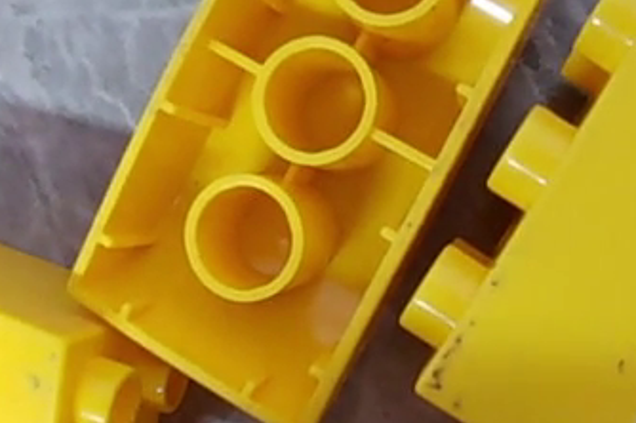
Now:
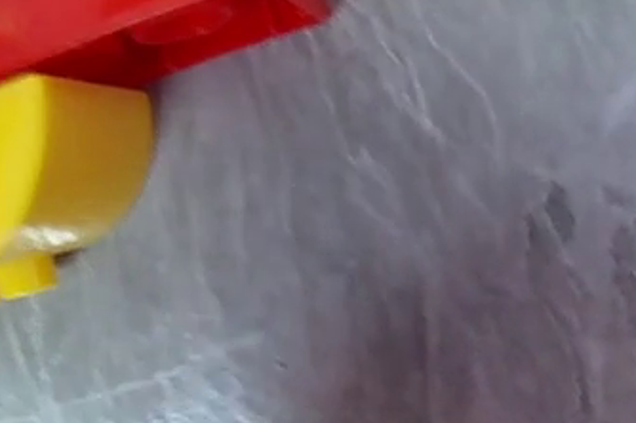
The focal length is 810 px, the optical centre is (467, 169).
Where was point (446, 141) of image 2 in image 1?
out of view
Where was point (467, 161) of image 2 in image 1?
out of view
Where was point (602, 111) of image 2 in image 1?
out of view
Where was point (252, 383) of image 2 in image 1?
out of view
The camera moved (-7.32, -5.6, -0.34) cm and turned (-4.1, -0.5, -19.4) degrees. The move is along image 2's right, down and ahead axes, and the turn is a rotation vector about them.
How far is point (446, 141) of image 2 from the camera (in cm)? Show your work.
In image 1: out of view, so can't triangulate
Depth by eye ≈ 10.7 cm
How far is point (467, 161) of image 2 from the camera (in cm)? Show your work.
In image 1: out of view, so can't triangulate
Depth by eye ≈ 10.7 cm
